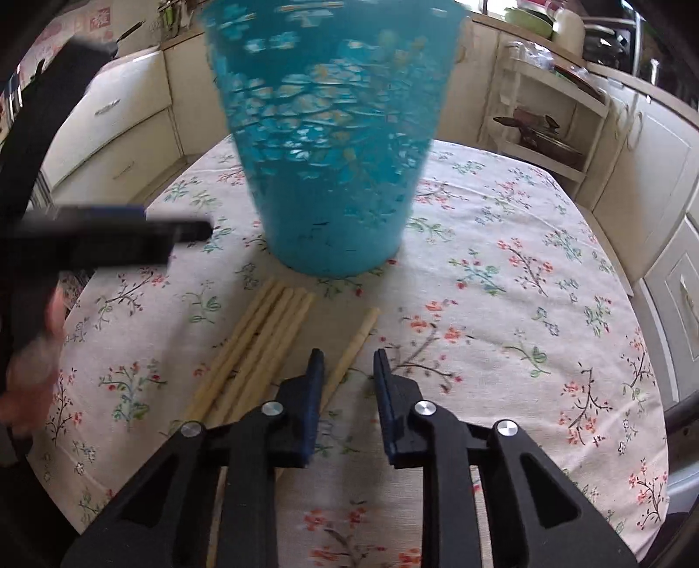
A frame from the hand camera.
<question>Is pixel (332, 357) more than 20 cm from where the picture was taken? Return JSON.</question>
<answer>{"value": false}</answer>
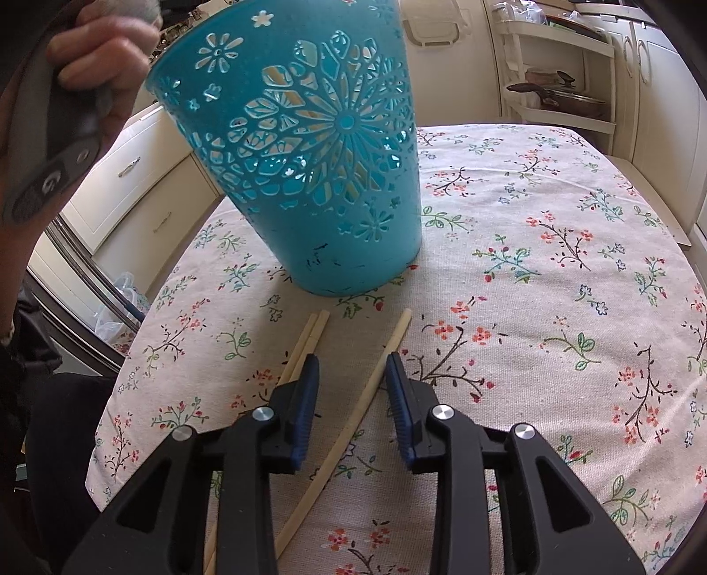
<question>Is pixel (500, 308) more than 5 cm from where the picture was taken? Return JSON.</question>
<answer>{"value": true}</answer>
